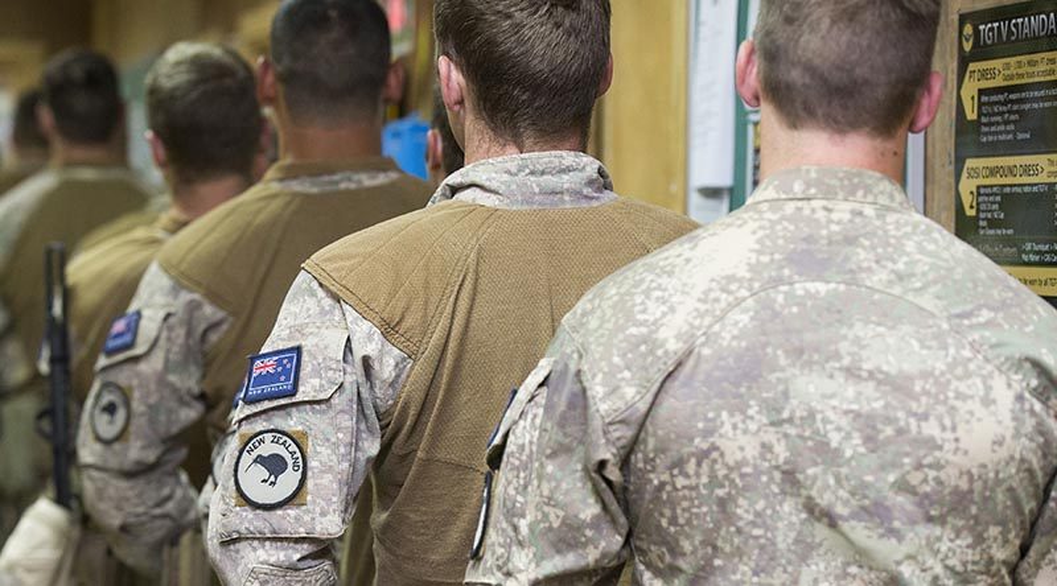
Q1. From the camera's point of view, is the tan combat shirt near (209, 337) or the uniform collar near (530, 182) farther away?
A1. the tan combat shirt

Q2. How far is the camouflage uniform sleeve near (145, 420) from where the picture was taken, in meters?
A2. 2.773 meters

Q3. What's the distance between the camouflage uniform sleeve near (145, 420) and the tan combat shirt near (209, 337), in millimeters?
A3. 134 millimeters

